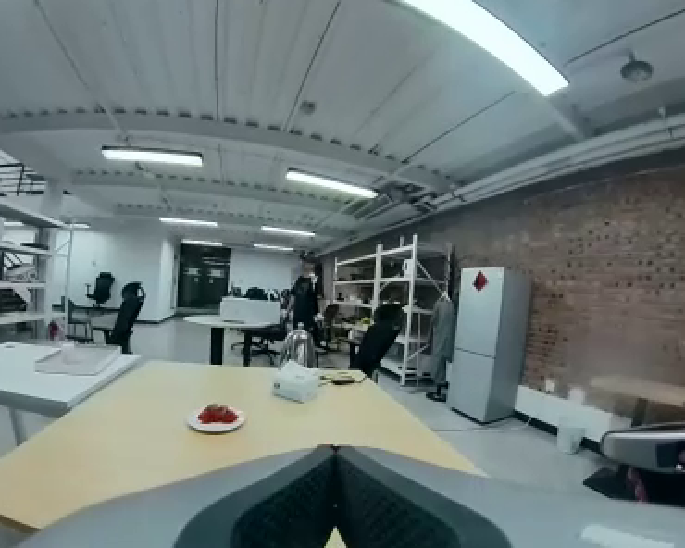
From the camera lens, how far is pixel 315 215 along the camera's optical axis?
5.421m

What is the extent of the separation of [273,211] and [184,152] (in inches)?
102.07

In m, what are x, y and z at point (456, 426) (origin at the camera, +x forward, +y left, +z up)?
(2.240, -1.072, -1.383)

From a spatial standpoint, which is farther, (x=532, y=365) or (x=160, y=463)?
(x=532, y=365)

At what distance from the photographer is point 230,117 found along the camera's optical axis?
263.8cm

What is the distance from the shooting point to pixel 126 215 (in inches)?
185.44

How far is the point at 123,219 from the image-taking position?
4.795 m

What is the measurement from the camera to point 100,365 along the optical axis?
80.3 cm

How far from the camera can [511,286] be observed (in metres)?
2.422

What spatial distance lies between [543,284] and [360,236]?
3.558 m

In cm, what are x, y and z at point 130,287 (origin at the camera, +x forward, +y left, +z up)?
(205.2, 182.4, -7.2)

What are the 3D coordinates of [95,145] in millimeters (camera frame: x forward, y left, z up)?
(2799, 3163, 1802)

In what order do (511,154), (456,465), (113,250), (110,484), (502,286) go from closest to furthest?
(110,484), (456,465), (502,286), (511,154), (113,250)

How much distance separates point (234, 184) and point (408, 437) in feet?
15.391

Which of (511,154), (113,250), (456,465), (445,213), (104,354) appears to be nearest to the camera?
(456,465)

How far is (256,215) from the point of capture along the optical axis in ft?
17.398

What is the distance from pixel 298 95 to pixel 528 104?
2007 mm

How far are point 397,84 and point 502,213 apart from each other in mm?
1925

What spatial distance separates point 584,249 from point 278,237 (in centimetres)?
485.0

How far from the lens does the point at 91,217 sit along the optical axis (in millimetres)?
4516

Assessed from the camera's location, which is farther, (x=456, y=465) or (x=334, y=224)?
(x=334, y=224)

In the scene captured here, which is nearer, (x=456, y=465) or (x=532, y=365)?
(x=456, y=465)

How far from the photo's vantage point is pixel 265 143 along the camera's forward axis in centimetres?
281.2
